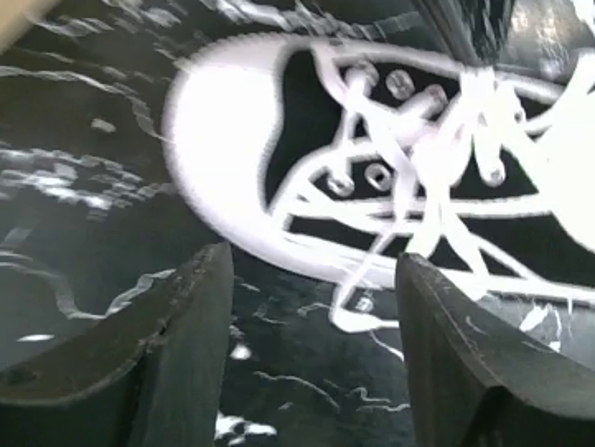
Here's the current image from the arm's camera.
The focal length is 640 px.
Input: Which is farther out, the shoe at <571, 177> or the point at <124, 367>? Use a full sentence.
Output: Out of the shoe at <571, 177> and the point at <124, 367>, the one further from the camera is the shoe at <571, 177>.
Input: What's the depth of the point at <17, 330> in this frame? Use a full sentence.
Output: From the viewpoint of this photo, the point at <17, 330> is 29.9 cm away.
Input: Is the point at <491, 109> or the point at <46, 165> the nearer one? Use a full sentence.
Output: Comparing how far the point at <491, 109> and the point at <46, 165> are from the camera, the nearer is the point at <491, 109>.
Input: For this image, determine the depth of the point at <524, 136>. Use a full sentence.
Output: The camera sees the point at <524, 136> at a depth of 20.2 cm.
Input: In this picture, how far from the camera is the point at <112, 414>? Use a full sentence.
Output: The point at <112, 414> lies at roughly 7.0 cm from the camera.
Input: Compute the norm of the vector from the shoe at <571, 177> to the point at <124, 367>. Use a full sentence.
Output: The Euclidean distance from the shoe at <571, 177> to the point at <124, 367> measures 16.7 cm.
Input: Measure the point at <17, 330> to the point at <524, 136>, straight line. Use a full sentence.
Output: The actual distance between the point at <17, 330> and the point at <524, 136> is close to 23.5 cm.
